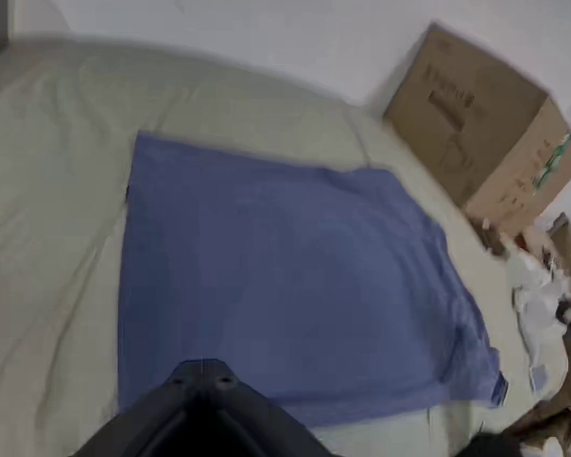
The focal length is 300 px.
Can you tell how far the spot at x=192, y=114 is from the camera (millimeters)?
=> 592 mm.
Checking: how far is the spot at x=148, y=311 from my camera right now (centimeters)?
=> 28.1 cm.
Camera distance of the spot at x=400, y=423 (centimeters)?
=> 32.5 cm.
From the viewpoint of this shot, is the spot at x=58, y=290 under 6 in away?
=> No.
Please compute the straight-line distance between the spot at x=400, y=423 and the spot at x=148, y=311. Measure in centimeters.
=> 33.7 cm.
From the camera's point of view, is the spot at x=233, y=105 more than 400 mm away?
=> Yes.
